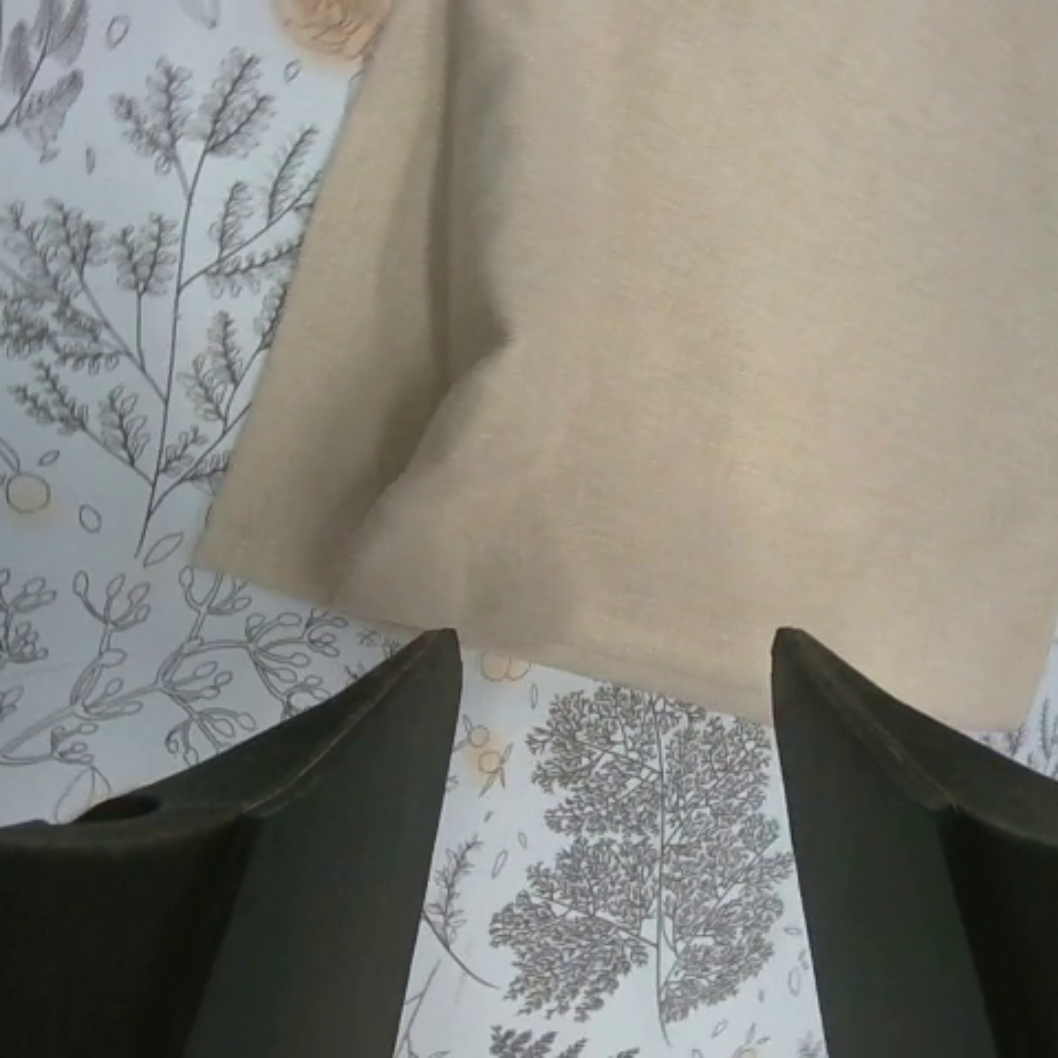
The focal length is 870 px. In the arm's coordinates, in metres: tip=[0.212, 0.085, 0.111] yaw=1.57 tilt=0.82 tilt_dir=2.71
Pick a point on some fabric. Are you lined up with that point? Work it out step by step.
Fabric: at (697, 336)
Going straight down, the gripper lands at: (481, 566)
Error right in the image: about 0.069 m
Error up in the image: about 0.062 m
Image right, in the arm's axes = (cos(yaw), sin(yaw)) = (cos(1.57), sin(1.57)) = (0.001, 1.000)
Image up, in the arm's axes = (-sin(yaw), cos(yaw)) = (-1.000, 0.001)
Move = error right * image right + error up * image up = 0.069 * (0.001, 1.000) + 0.062 * (-1.000, 0.001) = (-0.062, 0.069) m
Target = tip + move = (0.212, 0.085) + (-0.062, 0.069) = (0.150, 0.154) m
Length of the move = sqrt((-0.062)^2 + 0.069^2) = 0.093 m
Lined up (within 0.02 m)? 0.093 >= 0.02, so no
